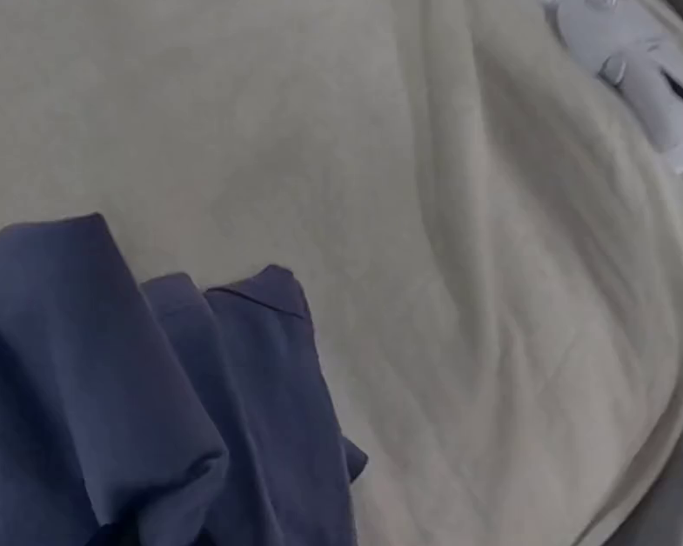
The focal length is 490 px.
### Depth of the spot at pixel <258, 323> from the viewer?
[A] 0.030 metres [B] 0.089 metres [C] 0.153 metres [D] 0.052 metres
[C] 0.153 metres

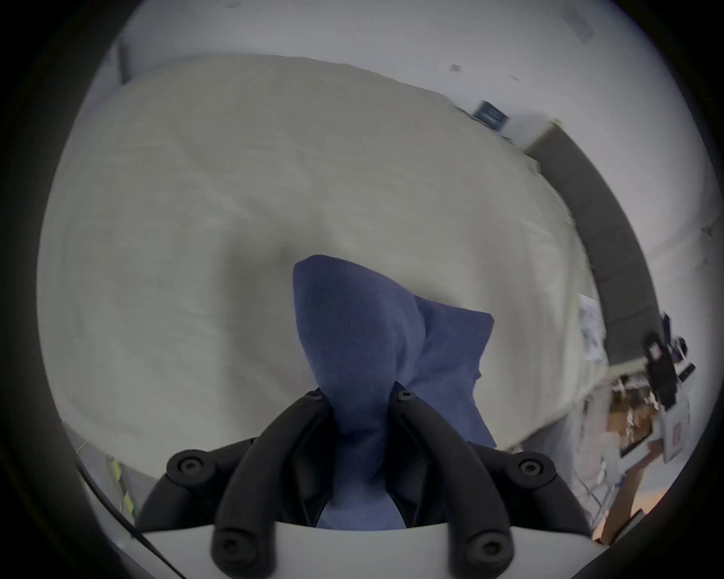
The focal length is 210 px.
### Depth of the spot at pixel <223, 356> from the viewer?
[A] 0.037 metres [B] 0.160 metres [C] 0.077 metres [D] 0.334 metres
[B] 0.160 metres

